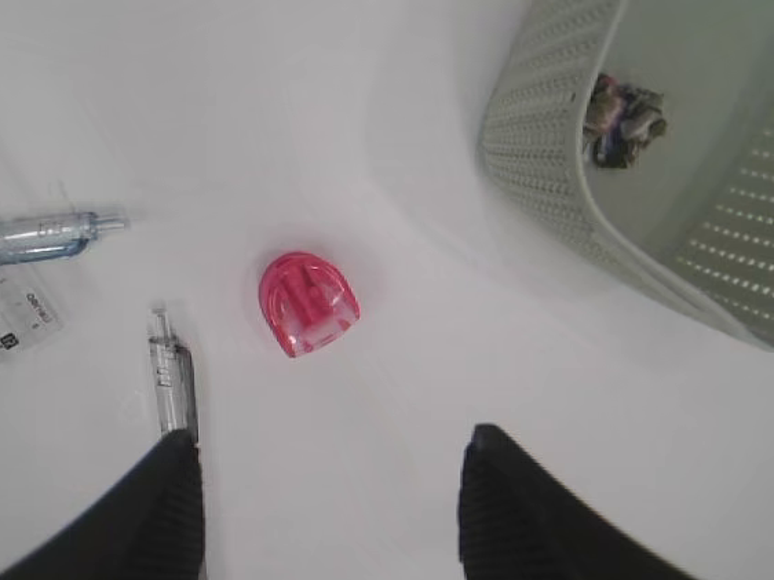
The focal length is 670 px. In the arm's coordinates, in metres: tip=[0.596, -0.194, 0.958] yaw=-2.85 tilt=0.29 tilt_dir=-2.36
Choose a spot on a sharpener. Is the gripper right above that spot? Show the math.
Sharpener: pixel (307, 302)
Where the gripper would land: (215, 251)
Gap right in the picture ≈ 0.035 m
Gap up in the picture ≈ -0.020 m
Picture right, in the arm's axes = (cos(yaw), sin(yaw)) = (cos(-2.85), sin(-2.85)) = (-0.958, -0.287)
Picture up, in the arm's axes = (-sin(yaw), cos(yaw)) = (0.287, -0.958)
Move = gap right × picture right + gap up × picture up = 0.035 × (-0.958, -0.287) + (-0.020) × (0.287, -0.958) = (-0.039, 0.009) m
Target = tip + move = (0.596, -0.194) + (-0.039, 0.009) = (0.557, -0.185) m
Length of the move = √((-0.039)² + 0.009²) = 0.040 m
Lined up (within 0.02 m)? 0.040 ≥ 0.02, so no
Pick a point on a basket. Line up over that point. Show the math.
Basket: pixel (541, 153)
Where the gripper would land: (215, 251)
Gap right in the picture ≈ 0.103 m
Gap up in the picture ≈ 0.043 m
Picture right, in the arm's axes = (cos(yaw), sin(yaw)) = (cos(-2.85), sin(-2.85)) = (-0.958, -0.287)
Picture up, in the arm's axes = (-sin(yaw), cos(yaw)) = (0.287, -0.958)
Move = gap right × picture right + gap up × picture up = 0.103 × (-0.958, -0.287) + 0.043 × (0.287, -0.958) = (-0.086, -0.071) m
Target = tip + move = (0.596, -0.194) + (-0.086, -0.071) = (0.510, -0.265) m
Length of the move = √((-0.086)² + (-0.071)²) = 0.112 m
Already lined up (within 0.02 m)? 0.112 ≥ 0.02, so no
